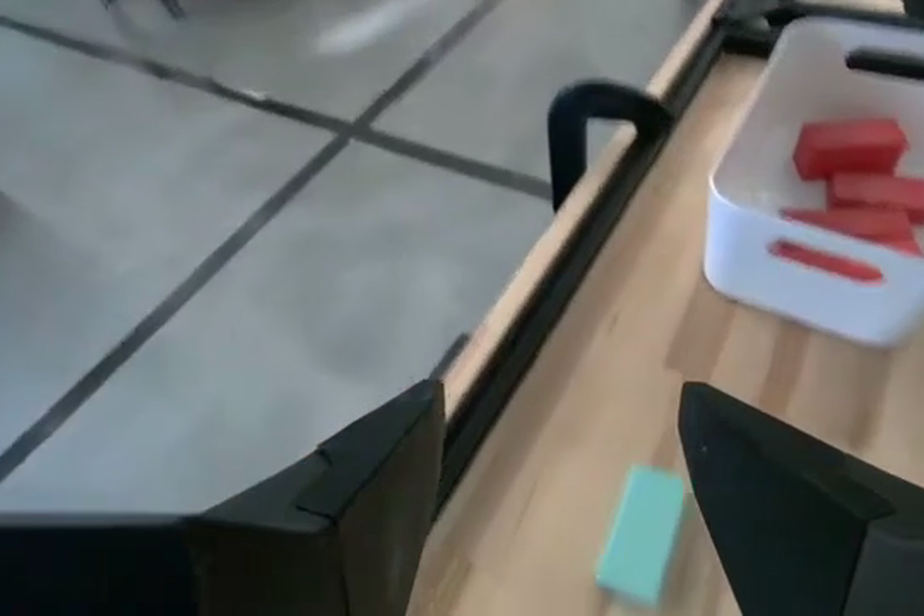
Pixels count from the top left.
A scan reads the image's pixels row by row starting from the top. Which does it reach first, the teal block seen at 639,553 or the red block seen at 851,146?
the red block
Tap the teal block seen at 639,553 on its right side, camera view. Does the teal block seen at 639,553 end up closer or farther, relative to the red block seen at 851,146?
farther
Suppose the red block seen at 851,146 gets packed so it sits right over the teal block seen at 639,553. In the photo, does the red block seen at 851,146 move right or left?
left
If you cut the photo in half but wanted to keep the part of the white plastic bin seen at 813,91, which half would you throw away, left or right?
left
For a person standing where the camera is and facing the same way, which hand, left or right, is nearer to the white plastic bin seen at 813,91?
right
